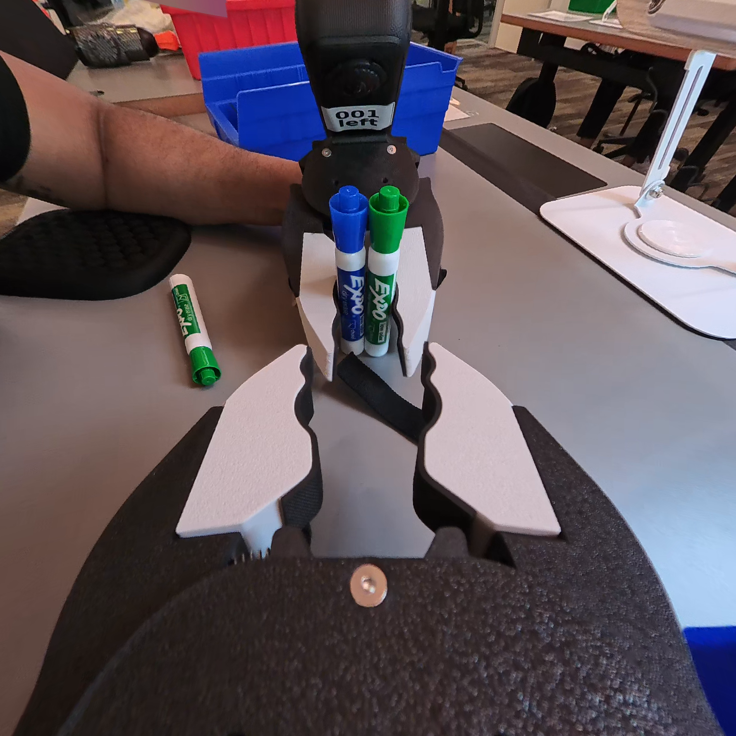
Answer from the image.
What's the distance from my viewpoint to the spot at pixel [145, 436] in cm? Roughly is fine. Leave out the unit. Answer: 20
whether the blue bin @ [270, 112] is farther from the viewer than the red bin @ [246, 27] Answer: Nope.
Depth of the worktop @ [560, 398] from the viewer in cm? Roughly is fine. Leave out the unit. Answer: 22
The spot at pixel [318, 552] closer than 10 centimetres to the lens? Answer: Nope.
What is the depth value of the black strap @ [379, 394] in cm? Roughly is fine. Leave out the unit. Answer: 21
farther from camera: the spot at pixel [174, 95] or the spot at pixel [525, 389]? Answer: spot at pixel [174, 95]
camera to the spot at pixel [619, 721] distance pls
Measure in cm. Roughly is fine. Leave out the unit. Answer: 4
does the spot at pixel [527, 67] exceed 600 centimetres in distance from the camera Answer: Nope.
